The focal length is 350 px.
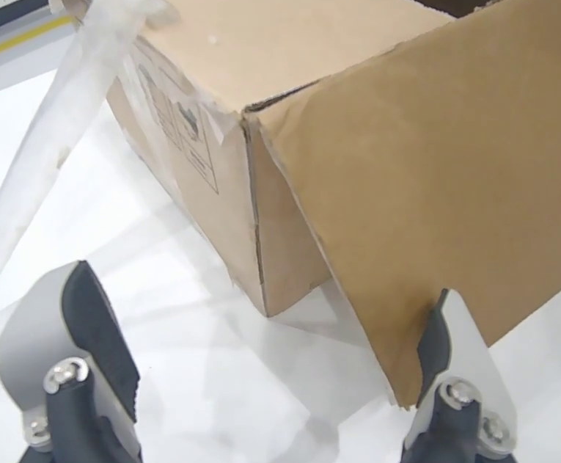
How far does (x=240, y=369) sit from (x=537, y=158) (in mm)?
195

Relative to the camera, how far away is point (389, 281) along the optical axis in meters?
0.136

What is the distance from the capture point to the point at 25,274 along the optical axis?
0.864 feet

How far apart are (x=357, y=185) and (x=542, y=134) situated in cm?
10.3

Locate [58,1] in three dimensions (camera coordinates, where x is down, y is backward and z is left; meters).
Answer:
(-0.153, -0.231, 0.146)

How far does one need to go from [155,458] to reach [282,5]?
9.67 inches

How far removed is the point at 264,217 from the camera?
15.2 centimetres

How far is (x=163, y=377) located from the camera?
8.51 inches

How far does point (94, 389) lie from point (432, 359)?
91mm

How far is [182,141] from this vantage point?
0.175 metres

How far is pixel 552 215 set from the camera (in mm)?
176

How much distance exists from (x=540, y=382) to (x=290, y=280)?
0.175 m

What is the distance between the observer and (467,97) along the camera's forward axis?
0.146 meters

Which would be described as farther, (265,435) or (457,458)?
(265,435)

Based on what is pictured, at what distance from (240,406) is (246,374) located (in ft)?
0.065

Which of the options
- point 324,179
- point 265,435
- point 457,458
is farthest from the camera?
point 265,435

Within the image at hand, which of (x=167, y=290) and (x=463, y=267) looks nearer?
(x=463, y=267)

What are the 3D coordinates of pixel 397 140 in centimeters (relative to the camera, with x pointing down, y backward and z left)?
(-3.3, -13.3, -4.2)

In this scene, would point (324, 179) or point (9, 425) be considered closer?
point (324, 179)

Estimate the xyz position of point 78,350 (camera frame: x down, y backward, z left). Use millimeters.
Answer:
(27, -74, 46)

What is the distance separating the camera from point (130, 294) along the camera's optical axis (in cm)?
25.1

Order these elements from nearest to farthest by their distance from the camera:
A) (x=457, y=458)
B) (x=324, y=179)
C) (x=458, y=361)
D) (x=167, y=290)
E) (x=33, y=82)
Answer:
(x=457, y=458)
(x=458, y=361)
(x=324, y=179)
(x=167, y=290)
(x=33, y=82)

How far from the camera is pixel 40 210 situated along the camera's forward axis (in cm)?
30.2
